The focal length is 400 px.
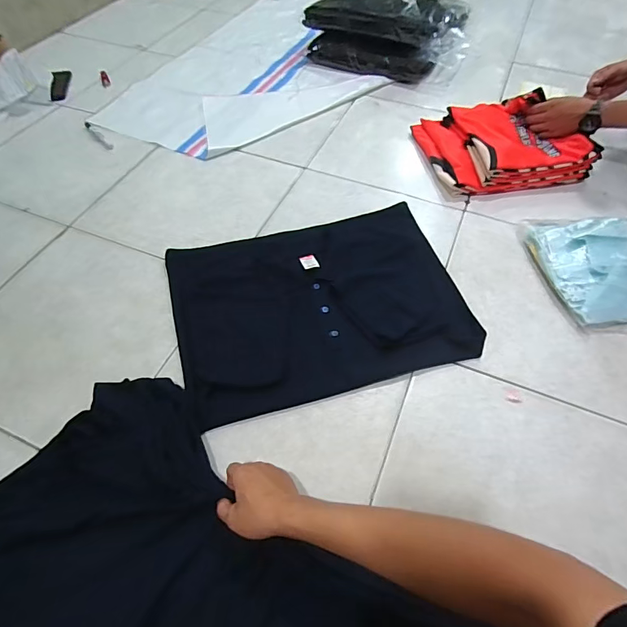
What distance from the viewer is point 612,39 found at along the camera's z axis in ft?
6.505

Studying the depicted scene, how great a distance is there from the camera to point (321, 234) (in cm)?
85.5

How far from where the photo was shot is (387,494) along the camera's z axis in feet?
1.852

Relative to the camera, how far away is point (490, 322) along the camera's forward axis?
2.375 feet

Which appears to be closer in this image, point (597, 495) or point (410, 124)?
point (597, 495)

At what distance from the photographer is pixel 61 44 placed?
1.270 m

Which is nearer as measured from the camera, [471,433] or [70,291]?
[471,433]

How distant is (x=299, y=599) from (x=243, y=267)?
550 millimetres

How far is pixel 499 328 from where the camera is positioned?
71.5cm

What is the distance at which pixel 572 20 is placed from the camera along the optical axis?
204.4 centimetres

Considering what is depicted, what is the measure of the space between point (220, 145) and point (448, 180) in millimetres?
566

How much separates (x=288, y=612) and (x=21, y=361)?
58.7 centimetres

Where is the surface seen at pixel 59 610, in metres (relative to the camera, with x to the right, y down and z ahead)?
(-0.286, 0.335, 0.446)

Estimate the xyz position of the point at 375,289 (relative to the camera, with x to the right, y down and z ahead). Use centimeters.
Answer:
(11.9, -4.6, 75.7)

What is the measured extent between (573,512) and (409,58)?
3.853 feet

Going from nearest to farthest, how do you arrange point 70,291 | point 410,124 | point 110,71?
point 70,291 → point 410,124 → point 110,71

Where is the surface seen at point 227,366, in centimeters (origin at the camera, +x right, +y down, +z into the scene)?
(-14.3, 8.8, 66.0)

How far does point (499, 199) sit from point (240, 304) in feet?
2.054

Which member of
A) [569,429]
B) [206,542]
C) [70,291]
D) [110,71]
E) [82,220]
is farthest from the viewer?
[110,71]

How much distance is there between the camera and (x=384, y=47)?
1.163 metres

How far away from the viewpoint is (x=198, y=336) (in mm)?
695

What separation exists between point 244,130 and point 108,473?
0.859 m
